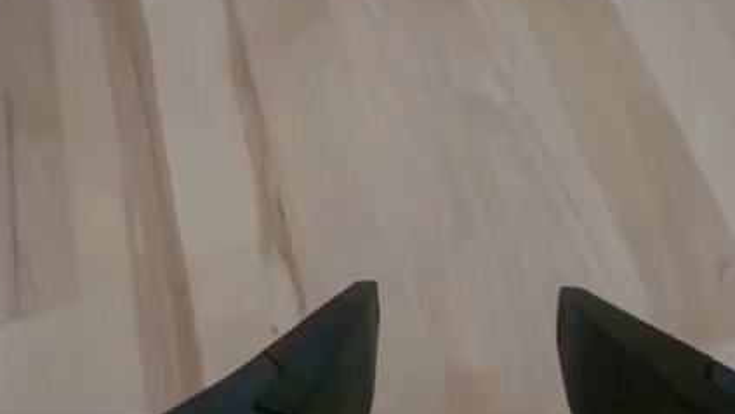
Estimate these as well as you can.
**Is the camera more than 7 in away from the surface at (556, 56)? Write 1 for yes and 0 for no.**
1

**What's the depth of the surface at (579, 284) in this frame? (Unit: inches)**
9.1 in

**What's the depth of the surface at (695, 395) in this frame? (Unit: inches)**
2.4 in

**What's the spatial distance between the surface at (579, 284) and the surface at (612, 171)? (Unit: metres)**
0.056 m

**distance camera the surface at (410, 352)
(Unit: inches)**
9.1 in

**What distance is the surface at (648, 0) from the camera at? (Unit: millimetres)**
275 mm

